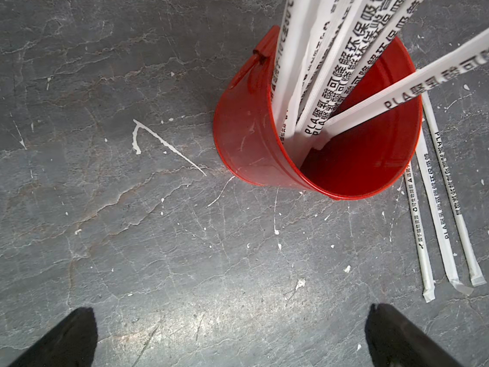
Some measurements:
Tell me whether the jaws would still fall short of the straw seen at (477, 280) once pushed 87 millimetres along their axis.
Yes.

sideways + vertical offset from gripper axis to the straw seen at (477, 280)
Right: 280 millimetres, down: 176 millimetres.

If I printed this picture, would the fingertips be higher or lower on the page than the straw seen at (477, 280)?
Lower.

